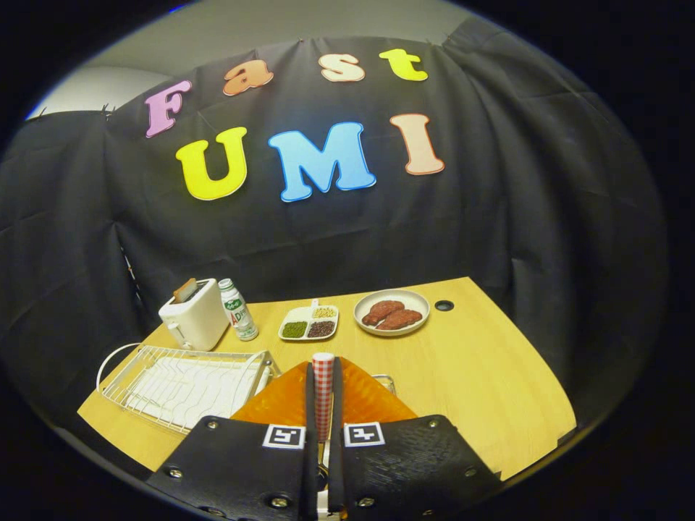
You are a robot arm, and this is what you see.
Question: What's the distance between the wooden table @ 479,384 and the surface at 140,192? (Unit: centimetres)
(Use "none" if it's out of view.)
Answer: About 129.0 centimetres.

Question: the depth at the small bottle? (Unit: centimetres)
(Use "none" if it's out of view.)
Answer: Around 53.8 centimetres.

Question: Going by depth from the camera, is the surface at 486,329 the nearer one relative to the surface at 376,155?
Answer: Yes.

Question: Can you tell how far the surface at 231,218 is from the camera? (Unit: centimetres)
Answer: Estimated at 79.1 centimetres.

